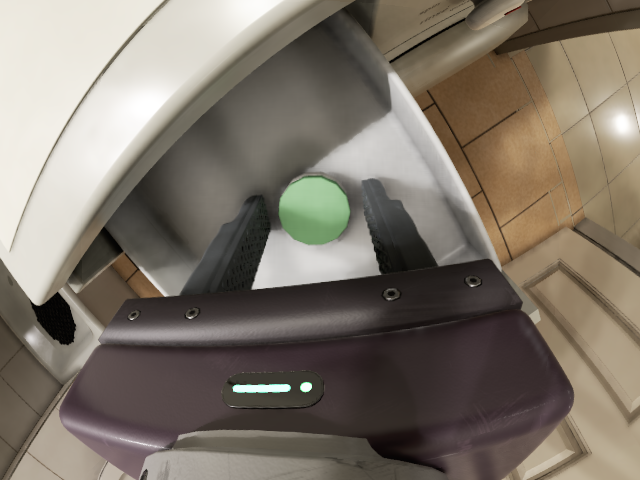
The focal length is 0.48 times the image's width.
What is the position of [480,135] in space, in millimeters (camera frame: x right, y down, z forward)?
(518, -337, 847)

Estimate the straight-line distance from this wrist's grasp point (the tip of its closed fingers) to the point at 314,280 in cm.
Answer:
5.8

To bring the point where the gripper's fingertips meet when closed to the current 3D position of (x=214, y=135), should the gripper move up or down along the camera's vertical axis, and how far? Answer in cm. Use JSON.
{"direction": "up", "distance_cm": 4.4}

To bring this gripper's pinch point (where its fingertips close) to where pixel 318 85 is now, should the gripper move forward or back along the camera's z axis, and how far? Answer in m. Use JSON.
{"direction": "back", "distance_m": 0.023}

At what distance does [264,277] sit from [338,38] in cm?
16.4

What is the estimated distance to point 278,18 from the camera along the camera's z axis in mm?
60

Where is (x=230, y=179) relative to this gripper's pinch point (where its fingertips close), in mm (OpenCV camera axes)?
(-54, -17, 1)

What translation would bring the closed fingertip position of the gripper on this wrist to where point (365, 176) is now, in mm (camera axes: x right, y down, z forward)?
(31, -18, -1)

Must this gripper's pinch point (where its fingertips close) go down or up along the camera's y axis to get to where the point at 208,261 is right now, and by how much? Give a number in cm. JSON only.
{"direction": "down", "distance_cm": 3.0}

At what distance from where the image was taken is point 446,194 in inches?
6.93

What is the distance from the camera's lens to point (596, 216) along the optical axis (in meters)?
0.929

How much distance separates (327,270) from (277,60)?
0.462ft

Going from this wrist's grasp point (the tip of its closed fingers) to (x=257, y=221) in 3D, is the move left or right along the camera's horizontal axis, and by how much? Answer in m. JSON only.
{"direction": "left", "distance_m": 0.031}

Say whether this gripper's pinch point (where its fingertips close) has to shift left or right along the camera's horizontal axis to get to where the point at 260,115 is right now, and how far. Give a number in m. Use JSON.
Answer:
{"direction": "left", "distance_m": 0.032}

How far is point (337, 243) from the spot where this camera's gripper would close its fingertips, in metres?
0.033

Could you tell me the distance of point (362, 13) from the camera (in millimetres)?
110

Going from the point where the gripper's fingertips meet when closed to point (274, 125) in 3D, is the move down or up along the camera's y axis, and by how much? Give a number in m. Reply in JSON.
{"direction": "up", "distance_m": 0.047}

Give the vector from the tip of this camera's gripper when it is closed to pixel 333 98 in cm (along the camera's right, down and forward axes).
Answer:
(1.1, -6.1, -2.0)

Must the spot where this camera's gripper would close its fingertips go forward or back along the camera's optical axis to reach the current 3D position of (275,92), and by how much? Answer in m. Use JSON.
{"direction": "back", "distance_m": 0.021}

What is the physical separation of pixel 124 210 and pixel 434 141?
7.38 inches
